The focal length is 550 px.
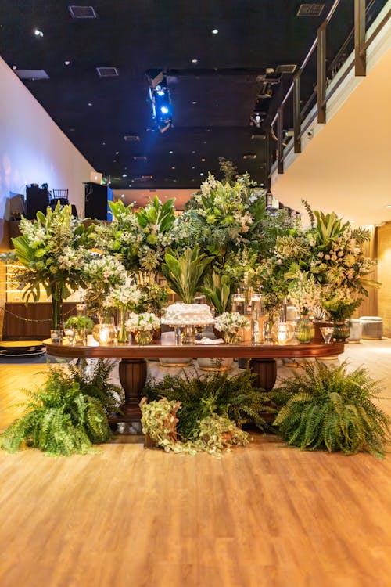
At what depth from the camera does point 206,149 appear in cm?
1545

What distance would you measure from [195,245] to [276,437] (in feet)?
5.91

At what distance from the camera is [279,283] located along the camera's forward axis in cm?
487

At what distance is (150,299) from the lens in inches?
190

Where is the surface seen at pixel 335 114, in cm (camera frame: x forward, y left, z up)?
(628, -159, 203)

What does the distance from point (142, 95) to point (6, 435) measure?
838 centimetres

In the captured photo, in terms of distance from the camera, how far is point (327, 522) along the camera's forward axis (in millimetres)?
3086

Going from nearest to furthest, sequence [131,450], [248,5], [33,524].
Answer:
[33,524] → [131,450] → [248,5]

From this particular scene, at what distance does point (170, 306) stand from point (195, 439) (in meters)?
1.09

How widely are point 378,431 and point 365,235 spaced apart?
165 cm

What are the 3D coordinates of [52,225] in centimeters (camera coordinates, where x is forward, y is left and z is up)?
(472, 122, 59)

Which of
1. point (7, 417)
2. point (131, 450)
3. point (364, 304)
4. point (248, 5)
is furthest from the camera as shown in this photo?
point (364, 304)

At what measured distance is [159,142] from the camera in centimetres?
1475

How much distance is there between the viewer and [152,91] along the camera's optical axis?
10.3 m

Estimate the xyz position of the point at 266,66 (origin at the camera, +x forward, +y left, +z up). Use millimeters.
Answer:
(9398, -1204, 3865)

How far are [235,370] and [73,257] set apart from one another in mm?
4614

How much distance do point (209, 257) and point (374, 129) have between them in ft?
10.2

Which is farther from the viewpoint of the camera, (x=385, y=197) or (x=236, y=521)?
(x=385, y=197)

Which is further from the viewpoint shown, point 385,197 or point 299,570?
point 385,197

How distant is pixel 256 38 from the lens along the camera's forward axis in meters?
8.41

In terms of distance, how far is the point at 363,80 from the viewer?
201 inches

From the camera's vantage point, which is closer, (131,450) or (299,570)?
(299,570)

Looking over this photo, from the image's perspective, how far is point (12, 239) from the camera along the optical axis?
186 inches
